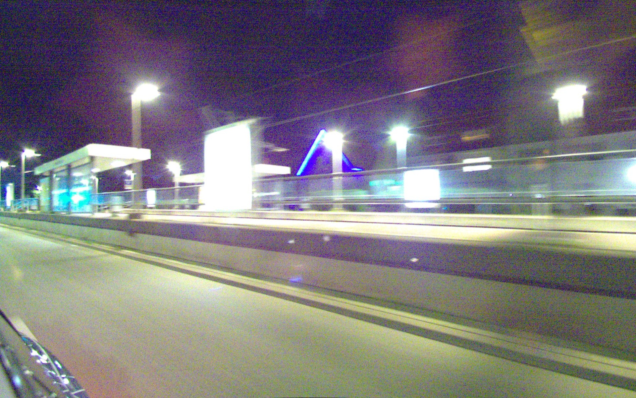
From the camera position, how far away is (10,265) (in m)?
8.43

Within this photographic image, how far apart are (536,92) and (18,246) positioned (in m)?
16.7

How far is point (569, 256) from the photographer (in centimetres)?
313

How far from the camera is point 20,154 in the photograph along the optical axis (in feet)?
75.8

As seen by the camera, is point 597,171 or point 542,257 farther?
point 597,171

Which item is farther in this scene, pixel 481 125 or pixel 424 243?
pixel 481 125

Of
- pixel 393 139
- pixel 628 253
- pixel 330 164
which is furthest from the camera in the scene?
pixel 330 164

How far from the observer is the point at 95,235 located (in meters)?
12.8

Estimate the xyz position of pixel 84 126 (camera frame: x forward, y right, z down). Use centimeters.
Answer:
(7181, -4957, -1507)

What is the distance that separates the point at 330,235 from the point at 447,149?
32.2 m

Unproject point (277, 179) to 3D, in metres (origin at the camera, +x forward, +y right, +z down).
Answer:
(6.12, -0.66, -0.33)

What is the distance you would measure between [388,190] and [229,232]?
21084 millimetres

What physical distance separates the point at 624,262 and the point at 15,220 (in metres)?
32.0

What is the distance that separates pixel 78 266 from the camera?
8.17m

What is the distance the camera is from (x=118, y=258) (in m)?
9.43

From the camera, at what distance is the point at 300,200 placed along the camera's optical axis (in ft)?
18.9

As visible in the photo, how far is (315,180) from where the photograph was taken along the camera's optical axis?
564 centimetres

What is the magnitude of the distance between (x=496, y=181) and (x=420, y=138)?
9.30 metres

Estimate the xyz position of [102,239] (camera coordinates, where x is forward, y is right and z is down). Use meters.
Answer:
(12.20, -7.76, 1.51)

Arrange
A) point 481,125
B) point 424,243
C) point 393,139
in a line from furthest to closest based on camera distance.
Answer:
1. point 393,139
2. point 481,125
3. point 424,243

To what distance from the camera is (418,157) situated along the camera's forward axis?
117 ft

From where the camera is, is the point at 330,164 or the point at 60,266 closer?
the point at 60,266

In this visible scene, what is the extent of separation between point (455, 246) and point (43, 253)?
40.4ft
